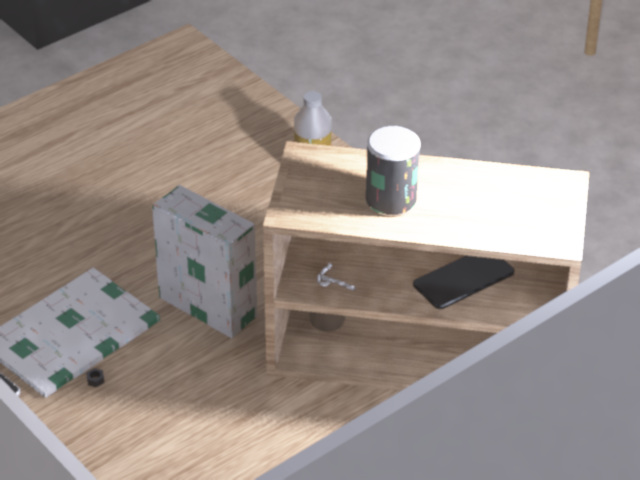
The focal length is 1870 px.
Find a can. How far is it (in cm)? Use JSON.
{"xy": [392, 171], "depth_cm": 259.5}
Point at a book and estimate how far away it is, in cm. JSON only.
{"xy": [72, 331], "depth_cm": 289.1}
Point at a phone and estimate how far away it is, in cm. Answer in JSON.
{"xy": [461, 279], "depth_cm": 275.5}
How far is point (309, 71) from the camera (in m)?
4.454
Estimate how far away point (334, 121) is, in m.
4.309
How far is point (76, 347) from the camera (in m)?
2.865
